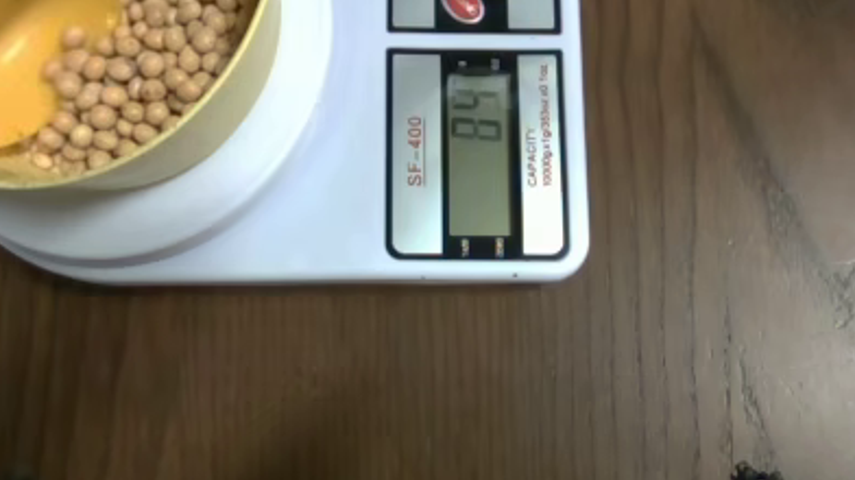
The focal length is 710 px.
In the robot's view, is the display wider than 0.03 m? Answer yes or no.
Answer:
no
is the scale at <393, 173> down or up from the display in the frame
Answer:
down
